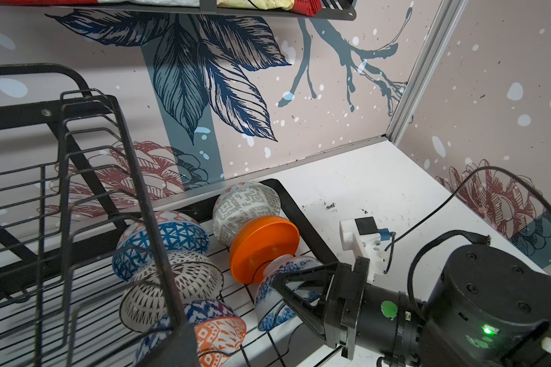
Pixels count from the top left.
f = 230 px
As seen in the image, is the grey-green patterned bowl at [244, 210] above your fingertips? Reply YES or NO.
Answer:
YES
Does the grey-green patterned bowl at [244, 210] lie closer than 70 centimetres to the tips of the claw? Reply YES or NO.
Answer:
YES
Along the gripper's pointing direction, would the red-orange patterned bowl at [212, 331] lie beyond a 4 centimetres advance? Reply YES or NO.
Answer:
YES
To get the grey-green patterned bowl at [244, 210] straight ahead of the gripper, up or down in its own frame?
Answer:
down
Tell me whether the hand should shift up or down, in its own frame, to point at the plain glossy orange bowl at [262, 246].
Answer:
down
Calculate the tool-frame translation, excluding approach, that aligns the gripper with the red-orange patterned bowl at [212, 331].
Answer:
left: 9.8 centimetres and down: 13.7 centimetres
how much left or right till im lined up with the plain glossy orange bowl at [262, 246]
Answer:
left: 6.6 centimetres
